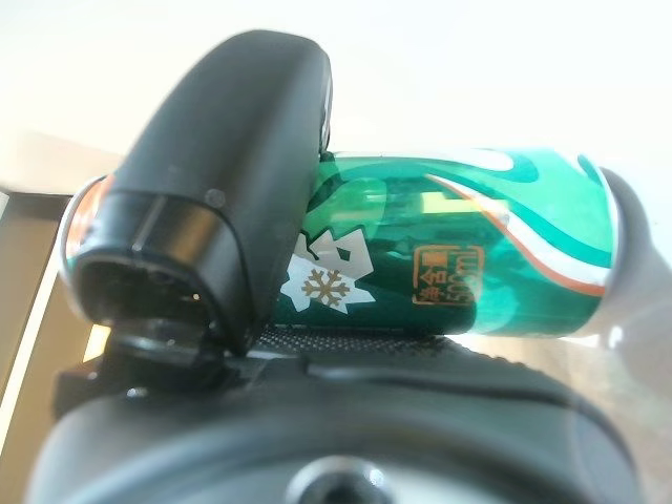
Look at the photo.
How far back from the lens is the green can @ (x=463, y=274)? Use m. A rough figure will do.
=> ~0.08 m.
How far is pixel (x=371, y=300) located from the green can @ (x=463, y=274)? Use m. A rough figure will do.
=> ~0.02 m.
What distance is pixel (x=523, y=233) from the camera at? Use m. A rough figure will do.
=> ~0.08 m.
